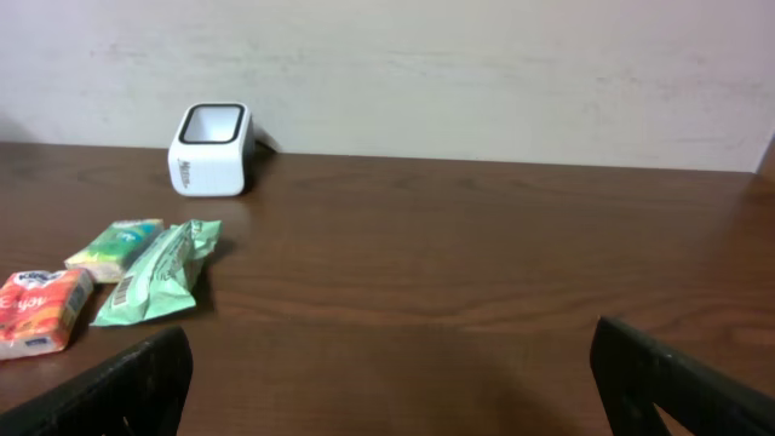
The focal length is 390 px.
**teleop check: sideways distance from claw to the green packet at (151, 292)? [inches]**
Best guess: 7.0 in left.

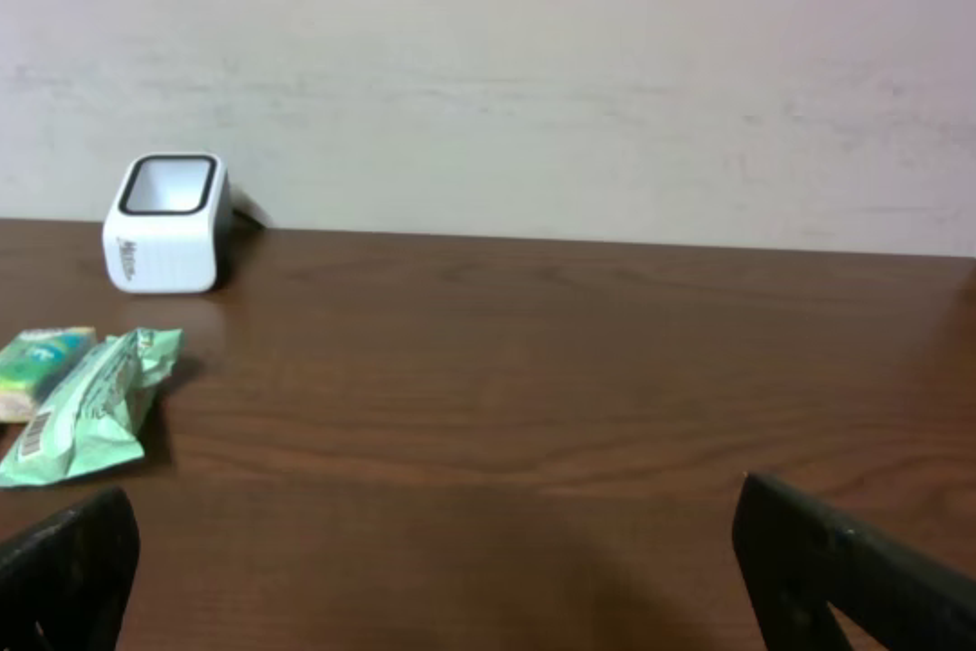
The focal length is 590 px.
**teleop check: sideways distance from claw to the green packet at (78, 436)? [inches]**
Best guess: 7.0 in left.

